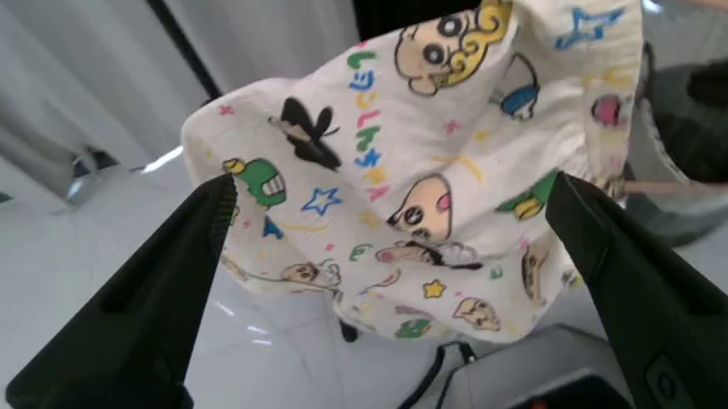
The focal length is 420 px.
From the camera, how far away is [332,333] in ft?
3.879

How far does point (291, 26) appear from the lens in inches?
53.55

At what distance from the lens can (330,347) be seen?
1.164m

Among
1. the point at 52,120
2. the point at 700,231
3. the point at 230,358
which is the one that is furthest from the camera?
the point at 52,120

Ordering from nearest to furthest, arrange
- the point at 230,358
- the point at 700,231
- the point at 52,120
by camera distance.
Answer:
1. the point at 700,231
2. the point at 230,358
3. the point at 52,120

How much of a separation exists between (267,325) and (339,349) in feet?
0.782

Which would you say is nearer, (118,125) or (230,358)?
(230,358)

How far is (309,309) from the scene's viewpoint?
123.4 centimetres

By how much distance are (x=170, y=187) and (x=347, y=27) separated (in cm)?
89.9

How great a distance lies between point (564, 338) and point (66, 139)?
5.665 ft

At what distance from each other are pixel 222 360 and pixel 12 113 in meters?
1.103

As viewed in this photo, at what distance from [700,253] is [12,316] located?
2.169m

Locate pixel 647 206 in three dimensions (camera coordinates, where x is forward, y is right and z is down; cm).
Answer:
(89.6, 61.7, 0.4)

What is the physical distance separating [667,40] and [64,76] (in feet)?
5.565

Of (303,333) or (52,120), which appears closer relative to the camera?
(303,333)

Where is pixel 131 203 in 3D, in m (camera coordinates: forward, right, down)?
(1.580, -0.903, -0.002)

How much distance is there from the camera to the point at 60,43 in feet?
3.938

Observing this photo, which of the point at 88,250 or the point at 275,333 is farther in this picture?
the point at 88,250

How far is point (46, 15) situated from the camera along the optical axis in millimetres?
1131

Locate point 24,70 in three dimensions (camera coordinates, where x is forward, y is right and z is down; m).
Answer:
(1.204, -1.021, -0.404)

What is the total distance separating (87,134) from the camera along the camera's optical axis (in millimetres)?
1459

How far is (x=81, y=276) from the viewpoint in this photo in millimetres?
1451

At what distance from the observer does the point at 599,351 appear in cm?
80.6
